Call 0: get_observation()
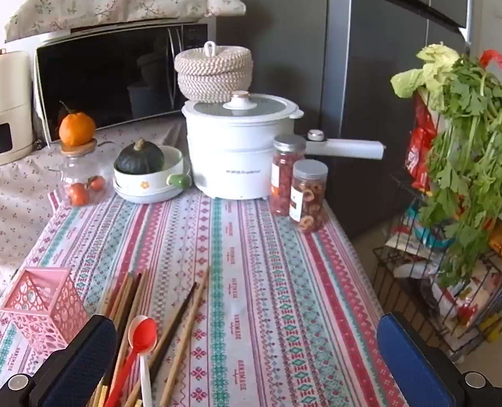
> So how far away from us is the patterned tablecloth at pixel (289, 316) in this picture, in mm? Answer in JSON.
{"result_mm": 390}
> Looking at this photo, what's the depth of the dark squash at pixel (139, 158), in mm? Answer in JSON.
{"result_mm": 597}
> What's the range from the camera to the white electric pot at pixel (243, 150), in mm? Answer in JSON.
{"result_mm": 565}
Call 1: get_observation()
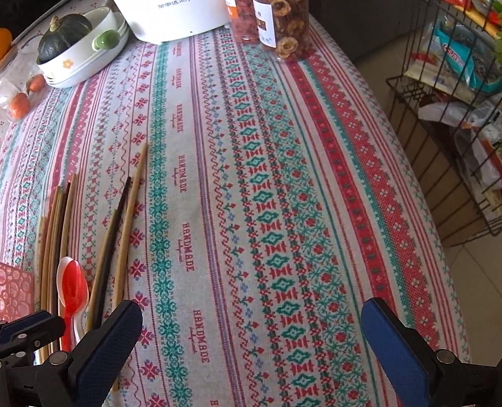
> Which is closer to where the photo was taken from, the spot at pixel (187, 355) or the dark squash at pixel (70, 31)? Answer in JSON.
{"result": "spot at pixel (187, 355)"}
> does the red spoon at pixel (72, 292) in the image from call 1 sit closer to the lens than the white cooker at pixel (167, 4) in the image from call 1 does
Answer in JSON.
{"result": true}
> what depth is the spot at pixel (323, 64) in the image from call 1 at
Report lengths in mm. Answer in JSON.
{"result_mm": 278}
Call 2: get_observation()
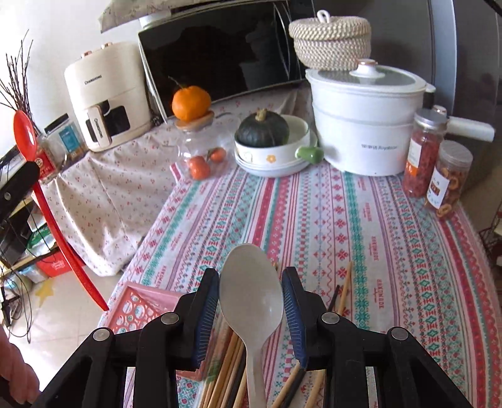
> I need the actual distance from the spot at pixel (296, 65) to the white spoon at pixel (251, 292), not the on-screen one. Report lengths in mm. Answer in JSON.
{"result_mm": 623}
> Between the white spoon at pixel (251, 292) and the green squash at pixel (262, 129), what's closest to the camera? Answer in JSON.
{"result": "white spoon"}
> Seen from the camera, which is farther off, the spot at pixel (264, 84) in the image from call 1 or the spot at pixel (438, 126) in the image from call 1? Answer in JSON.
{"result": "spot at pixel (438, 126) in the image from call 1"}
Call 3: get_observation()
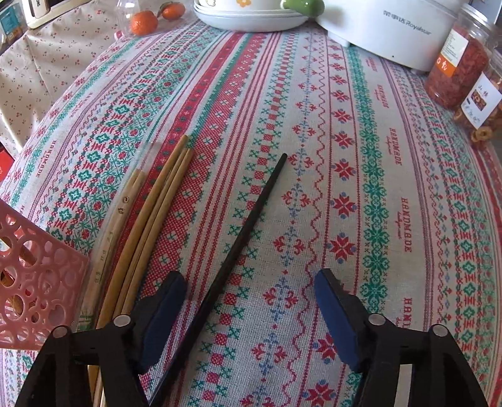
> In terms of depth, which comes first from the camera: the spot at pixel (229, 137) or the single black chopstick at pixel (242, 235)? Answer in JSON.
{"result": "single black chopstick at pixel (242, 235)"}
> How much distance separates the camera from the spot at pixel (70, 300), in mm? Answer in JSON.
{"result_mm": 103}
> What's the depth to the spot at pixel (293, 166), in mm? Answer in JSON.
{"result_mm": 153}
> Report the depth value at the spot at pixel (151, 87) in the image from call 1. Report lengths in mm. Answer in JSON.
{"result_mm": 304}
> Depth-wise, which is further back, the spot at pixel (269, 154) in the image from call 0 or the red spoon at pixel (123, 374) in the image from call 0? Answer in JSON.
{"result": "spot at pixel (269, 154) in the image from call 0"}
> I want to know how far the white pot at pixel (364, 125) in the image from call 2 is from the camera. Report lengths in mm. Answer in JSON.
{"result_mm": 327}
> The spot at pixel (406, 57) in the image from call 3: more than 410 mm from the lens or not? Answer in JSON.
{"result": false}
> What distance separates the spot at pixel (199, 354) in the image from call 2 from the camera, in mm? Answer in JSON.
{"result_mm": 66}
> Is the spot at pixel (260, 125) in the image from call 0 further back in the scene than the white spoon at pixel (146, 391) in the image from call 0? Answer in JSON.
{"result": true}
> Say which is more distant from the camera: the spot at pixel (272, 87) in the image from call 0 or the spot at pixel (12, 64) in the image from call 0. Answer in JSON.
{"result": "spot at pixel (272, 87) in the image from call 0"}
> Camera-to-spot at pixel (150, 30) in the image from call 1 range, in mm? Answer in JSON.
{"result_mm": 311}
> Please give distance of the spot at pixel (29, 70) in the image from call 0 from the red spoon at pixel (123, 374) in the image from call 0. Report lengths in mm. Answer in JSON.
{"result_mm": 794}
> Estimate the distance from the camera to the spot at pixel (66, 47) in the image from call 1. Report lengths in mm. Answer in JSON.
{"result_mm": 287}
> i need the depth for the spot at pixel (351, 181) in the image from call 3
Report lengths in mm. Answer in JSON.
{"result_mm": 149}
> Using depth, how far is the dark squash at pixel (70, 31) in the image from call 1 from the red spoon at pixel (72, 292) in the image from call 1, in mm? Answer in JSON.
{"result_mm": 381}
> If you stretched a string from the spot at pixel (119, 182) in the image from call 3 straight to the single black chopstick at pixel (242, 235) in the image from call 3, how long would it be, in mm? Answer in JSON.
{"result_mm": 97}
